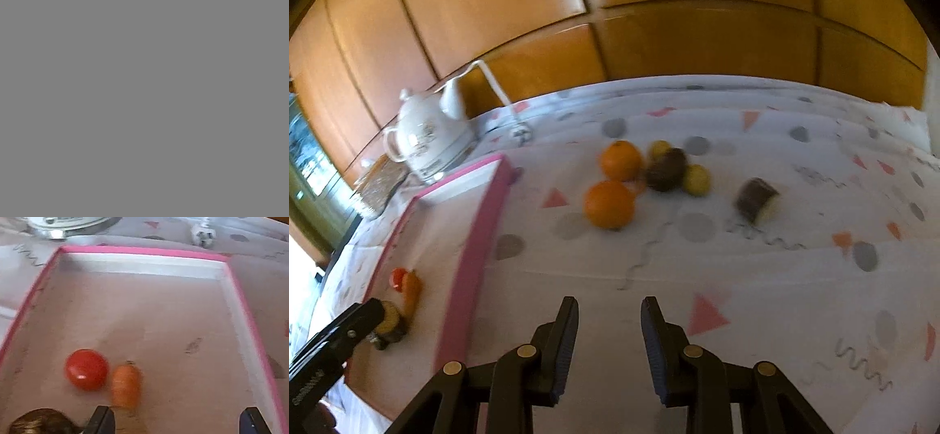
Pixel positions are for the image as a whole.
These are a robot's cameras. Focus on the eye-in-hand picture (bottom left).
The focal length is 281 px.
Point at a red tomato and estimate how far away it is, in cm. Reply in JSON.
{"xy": [86, 368], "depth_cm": 17.8}
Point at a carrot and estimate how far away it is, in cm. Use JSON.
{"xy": [126, 385], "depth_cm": 17.8}
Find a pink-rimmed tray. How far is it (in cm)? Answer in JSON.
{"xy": [27, 312], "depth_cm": 20.9}
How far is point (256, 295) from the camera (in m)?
0.304
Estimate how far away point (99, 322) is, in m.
0.240
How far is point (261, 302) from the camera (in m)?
0.297
